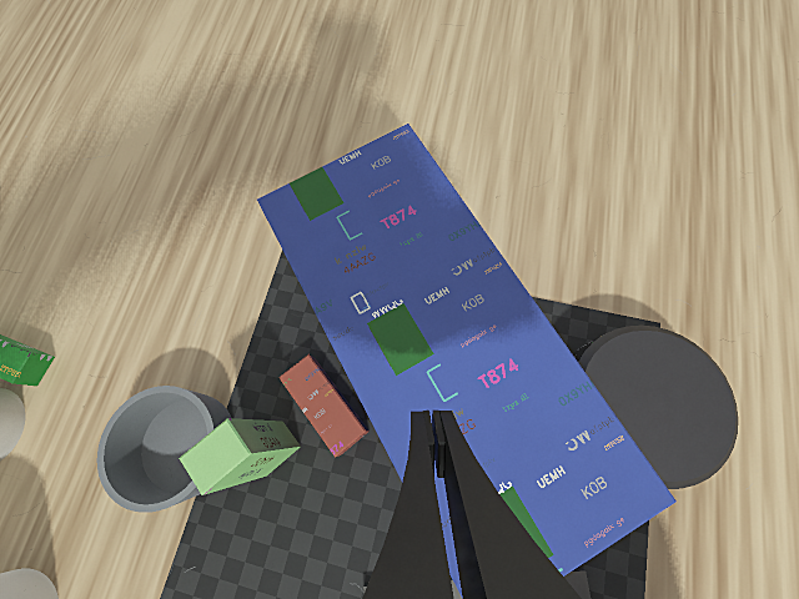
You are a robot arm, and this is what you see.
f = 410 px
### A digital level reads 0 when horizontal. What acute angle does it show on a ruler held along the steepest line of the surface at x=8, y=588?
85 deg

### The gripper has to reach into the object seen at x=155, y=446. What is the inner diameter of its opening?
2.3 inches

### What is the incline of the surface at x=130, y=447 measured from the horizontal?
87 deg

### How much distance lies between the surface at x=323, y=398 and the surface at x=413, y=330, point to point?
4.3 inches

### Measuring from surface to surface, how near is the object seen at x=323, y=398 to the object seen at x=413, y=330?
0.6 inches

